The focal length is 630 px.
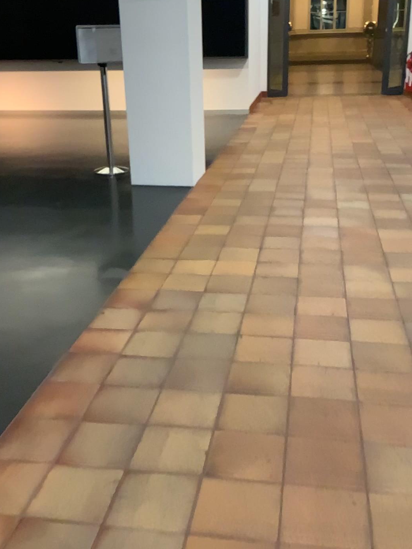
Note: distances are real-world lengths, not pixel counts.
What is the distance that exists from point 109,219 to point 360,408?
288 cm

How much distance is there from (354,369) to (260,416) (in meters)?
0.53

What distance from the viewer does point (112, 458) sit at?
6.93 ft

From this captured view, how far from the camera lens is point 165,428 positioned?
7.42 feet

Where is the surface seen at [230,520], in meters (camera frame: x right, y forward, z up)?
(0.07, 1.84, -0.71)

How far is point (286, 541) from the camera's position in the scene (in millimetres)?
1754

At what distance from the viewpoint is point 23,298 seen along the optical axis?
3.36 metres

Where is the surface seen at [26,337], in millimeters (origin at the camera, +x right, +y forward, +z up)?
(-836, 2947, -293)

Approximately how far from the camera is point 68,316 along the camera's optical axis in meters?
3.15

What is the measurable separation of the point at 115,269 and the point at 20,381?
1274mm

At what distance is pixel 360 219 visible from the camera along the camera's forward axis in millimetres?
4552

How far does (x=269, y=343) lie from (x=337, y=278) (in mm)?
875

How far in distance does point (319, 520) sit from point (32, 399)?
3.94 feet

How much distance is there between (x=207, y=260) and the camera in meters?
3.85

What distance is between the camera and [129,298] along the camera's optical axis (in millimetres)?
3336

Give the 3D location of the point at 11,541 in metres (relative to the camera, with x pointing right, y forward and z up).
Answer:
(-0.54, 1.77, -0.74)

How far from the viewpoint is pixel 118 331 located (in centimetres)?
299
